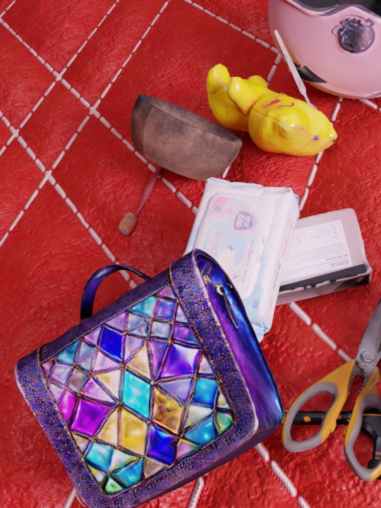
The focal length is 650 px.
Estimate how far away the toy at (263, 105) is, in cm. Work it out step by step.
Edges: (207, 73), (333, 143)
Real span ≈ 20.8 cm
Span in pixels = √((333 - 207)² + (143 - 73)²) = 144 px
Distance = focal length · real span / span in pixels = 650 · 20.8 / 144 = 93.9 cm
